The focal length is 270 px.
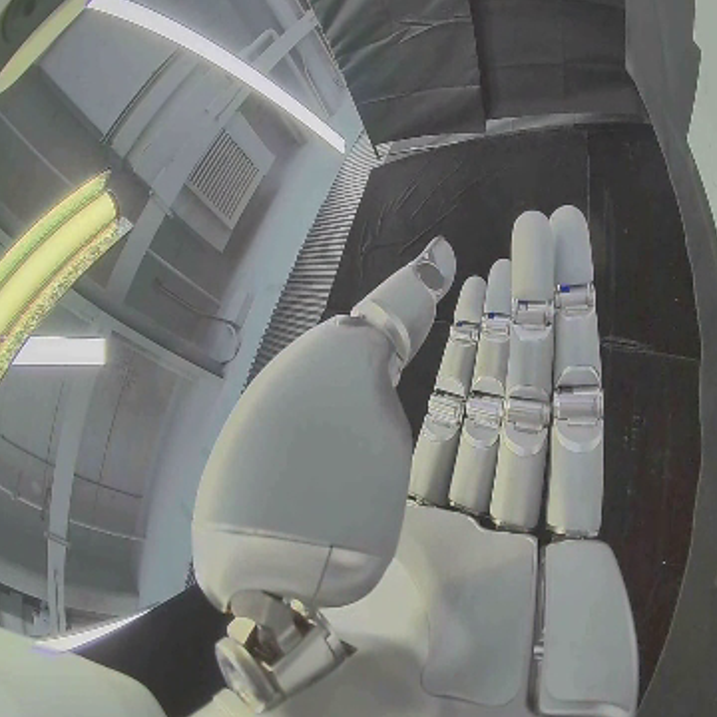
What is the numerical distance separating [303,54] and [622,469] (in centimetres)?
311.1

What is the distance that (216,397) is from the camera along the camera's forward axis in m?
1.50

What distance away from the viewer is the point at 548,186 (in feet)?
2.46

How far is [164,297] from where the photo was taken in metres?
1.54

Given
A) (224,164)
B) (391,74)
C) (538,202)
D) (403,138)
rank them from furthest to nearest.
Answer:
1. (224,164)
2. (403,138)
3. (391,74)
4. (538,202)

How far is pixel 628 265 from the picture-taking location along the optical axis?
0.53 meters

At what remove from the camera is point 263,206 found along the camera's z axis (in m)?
1.88

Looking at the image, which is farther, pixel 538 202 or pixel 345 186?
pixel 345 186

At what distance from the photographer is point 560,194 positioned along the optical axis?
0.72 meters

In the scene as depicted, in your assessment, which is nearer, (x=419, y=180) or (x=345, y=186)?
(x=419, y=180)

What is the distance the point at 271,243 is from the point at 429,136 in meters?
1.14

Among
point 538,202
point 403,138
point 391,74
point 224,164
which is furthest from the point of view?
point 224,164

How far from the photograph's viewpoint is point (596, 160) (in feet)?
2.15

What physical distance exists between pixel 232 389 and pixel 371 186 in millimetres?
1174

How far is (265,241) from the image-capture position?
1.79 metres

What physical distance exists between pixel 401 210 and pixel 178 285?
4.864 feet

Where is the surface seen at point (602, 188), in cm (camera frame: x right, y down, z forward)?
(84.9, -48.9, 62.3)

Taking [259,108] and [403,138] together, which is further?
[259,108]

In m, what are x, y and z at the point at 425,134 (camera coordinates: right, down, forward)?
(0.318, -0.922, 1.165)

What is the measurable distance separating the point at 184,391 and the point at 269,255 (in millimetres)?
960

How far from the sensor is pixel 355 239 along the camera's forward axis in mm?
1241

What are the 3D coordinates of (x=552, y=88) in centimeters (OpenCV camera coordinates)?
(77.6, -91.2, 70.6)

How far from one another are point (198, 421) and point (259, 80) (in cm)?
162.3
